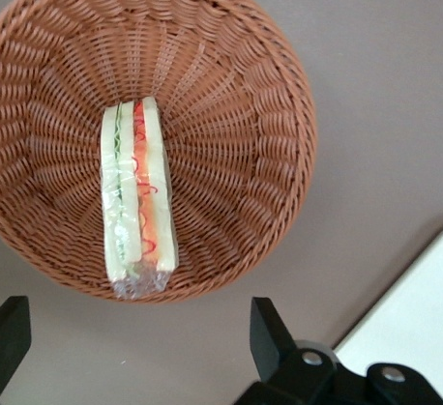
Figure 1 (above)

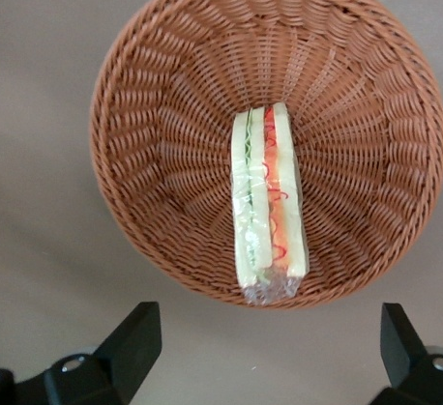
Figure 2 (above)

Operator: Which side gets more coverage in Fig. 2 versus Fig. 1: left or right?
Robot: Left.
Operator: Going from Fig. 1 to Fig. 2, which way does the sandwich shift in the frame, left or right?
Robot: Right.
